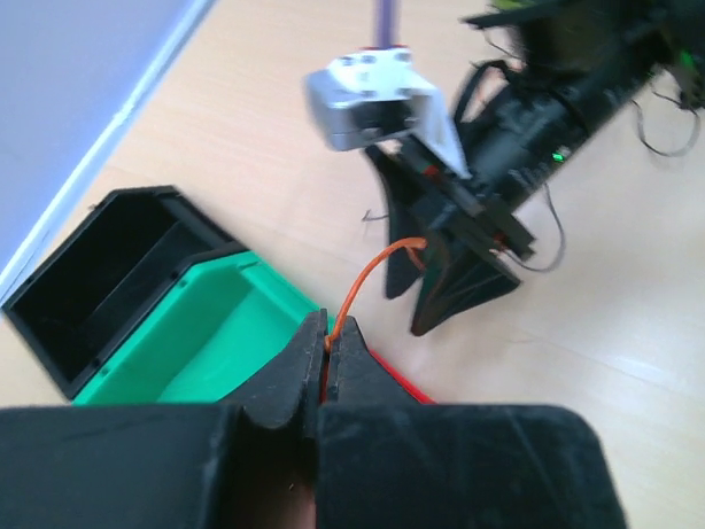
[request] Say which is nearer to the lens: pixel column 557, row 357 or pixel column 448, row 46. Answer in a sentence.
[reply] The nearer one is pixel column 557, row 357.
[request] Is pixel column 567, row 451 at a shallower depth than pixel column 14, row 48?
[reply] Yes
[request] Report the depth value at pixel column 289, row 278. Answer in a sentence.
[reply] It's about 42.0 cm away.
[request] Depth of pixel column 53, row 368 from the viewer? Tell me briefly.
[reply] Estimated at 34.6 cm.
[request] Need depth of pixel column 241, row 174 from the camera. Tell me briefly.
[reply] Roughly 47.4 cm.
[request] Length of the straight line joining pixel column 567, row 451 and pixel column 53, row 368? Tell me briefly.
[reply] Straight line: 40.8 cm.
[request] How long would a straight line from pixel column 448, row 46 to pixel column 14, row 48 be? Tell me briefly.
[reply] About 43.1 cm, straight-line.
